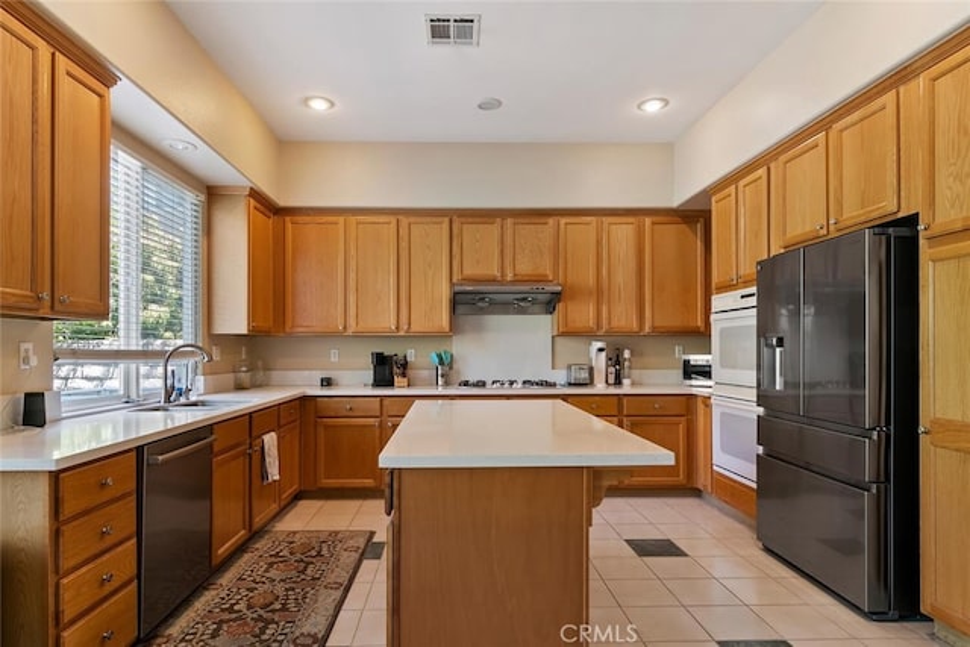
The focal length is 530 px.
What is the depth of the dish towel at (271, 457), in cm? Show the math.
Opposite edges: (269, 432), (271, 482)
True size ≈ 30.7 cm
Apparent size = √((271 − 269)² + (482 − 432)²) = 50 px
Distance from the camera = focal length × true size / apparent size = 530 × 30.7 / 50 = 325.4 cm
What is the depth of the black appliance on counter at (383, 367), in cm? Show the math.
Opposite edges: (381, 351), (381, 387)
True size ≈ 29.7 cm
Apparent size = 387 − 351 = 36 px
Distance from the camera = focal length × true size / apparent size = 530 × 29.7 / 36 = 437.2 cm
